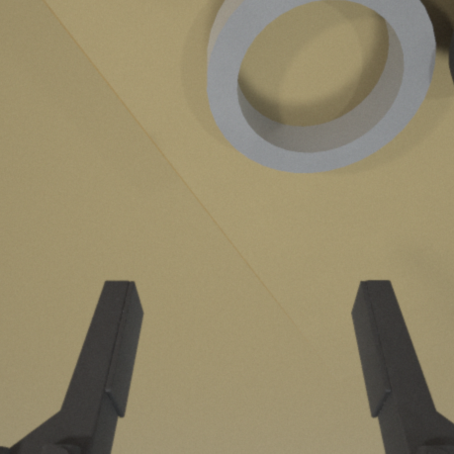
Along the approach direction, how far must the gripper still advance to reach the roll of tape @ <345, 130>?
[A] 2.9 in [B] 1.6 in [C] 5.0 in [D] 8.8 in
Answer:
C
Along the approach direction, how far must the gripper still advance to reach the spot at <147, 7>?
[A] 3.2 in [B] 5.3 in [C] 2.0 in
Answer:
B
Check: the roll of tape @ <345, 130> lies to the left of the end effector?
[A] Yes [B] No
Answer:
B
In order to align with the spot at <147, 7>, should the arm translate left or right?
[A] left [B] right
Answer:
A
